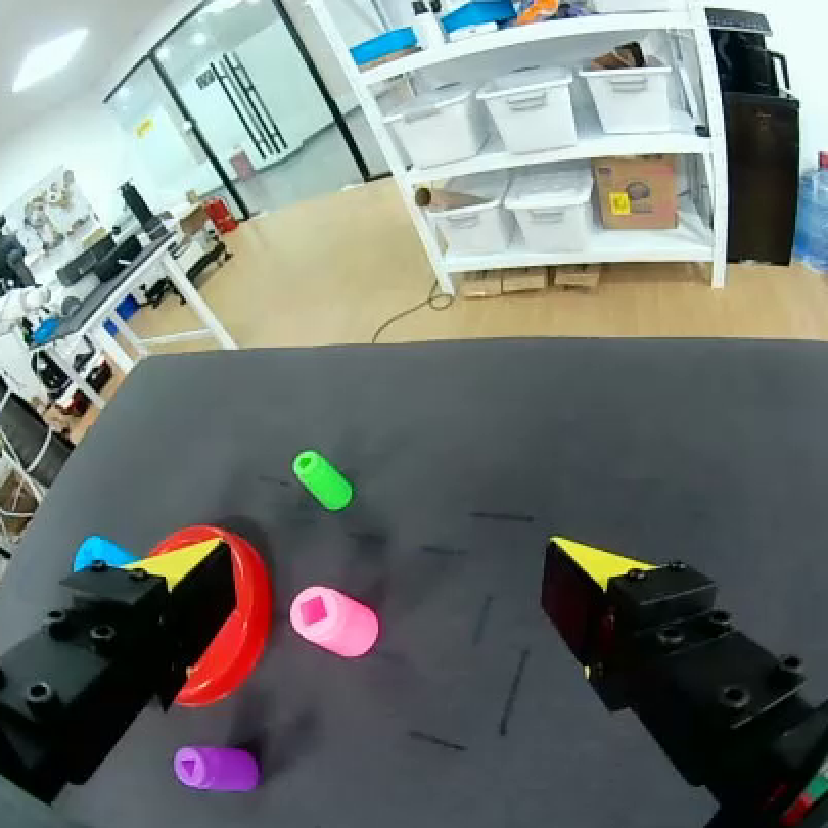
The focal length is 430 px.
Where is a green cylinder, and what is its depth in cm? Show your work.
Pixel: (326, 481)
Edge pixels: (298, 455), (346, 503)
Span in pixels = sqrt((346 - 298)^2 + (503 - 455)^2) = 68 px
Actual span: about 5.5 cm
Depth = focal length * actual span / span in pixels = 430 * 5.5 / 68 = 34.8 cm
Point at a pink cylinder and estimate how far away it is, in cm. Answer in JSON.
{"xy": [330, 618], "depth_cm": 22.9}
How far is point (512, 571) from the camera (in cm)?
26.1
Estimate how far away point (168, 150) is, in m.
3.460
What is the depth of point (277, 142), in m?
3.234
